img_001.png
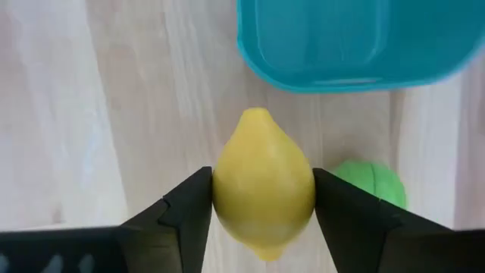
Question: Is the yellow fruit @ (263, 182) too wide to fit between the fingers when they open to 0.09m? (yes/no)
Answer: no

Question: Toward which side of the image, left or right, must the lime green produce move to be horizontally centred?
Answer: left

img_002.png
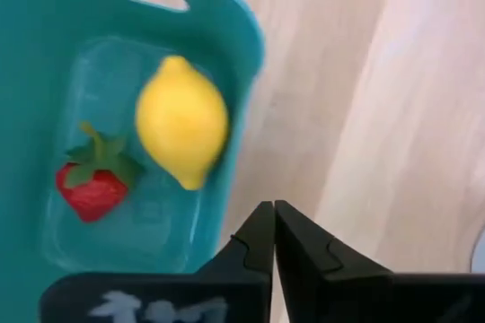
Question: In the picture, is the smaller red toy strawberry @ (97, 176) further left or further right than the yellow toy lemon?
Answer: left

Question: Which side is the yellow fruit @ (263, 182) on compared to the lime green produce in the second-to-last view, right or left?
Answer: left

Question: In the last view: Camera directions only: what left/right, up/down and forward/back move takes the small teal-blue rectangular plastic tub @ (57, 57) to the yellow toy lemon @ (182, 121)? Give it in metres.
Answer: right 0.065m, down 0.034m and back 0.018m

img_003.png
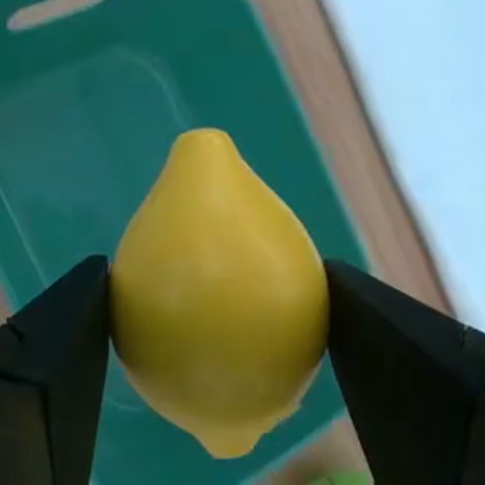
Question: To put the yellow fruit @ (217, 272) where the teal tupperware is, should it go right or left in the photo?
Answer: left

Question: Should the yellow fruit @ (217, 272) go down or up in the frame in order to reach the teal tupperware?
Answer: up

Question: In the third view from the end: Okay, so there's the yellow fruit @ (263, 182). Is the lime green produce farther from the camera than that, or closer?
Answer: farther

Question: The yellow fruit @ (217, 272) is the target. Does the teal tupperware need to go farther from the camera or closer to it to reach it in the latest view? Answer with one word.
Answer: closer

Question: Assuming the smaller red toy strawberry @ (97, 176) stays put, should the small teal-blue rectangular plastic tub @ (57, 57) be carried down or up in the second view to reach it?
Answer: down

